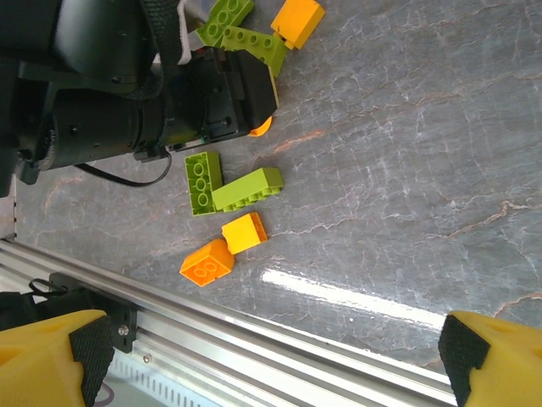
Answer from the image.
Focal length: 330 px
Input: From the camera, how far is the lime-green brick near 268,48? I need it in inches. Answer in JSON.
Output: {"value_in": 11.8}
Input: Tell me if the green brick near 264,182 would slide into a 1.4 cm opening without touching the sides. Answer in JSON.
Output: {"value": false}
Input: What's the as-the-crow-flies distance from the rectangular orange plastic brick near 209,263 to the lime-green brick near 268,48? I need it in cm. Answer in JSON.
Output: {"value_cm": 21.4}
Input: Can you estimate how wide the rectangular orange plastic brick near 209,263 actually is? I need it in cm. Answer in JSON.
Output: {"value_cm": 3.6}
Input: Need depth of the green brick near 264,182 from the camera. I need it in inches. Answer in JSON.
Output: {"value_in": 11.7}
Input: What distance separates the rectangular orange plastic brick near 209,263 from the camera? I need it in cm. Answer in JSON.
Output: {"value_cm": 33.9}
